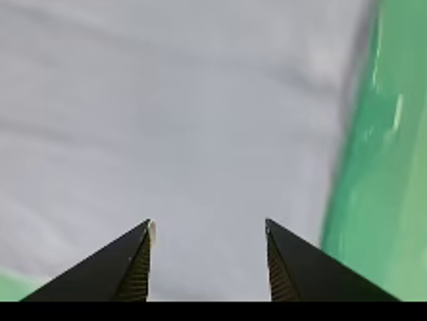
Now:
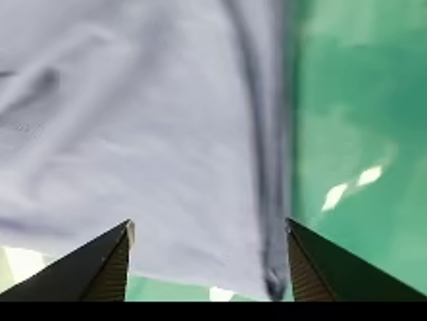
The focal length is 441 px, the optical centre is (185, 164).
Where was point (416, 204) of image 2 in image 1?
out of view
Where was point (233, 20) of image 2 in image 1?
out of view
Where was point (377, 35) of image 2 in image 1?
out of view
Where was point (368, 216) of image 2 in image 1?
out of view
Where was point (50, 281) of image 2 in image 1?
on the gripper
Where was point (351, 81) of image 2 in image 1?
out of view
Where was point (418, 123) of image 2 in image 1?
out of view
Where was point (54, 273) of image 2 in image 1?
on the gripper
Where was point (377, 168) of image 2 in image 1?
out of view
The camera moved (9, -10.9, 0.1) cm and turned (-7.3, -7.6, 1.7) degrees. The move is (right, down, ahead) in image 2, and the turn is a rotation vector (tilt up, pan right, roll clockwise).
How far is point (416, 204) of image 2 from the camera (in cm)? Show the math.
In image 1: out of view, so can't triangulate
Depth ≈ 23.3 cm
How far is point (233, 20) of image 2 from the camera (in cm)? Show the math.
In image 1: out of view, so can't triangulate
Depth ≈ 22.1 cm
